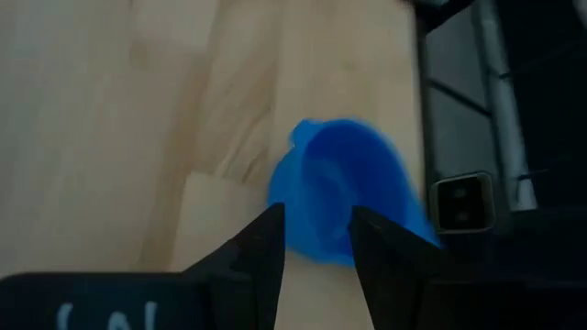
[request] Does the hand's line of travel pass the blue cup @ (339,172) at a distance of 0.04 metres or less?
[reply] Yes
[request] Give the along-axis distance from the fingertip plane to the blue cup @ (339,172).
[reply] 95 millimetres
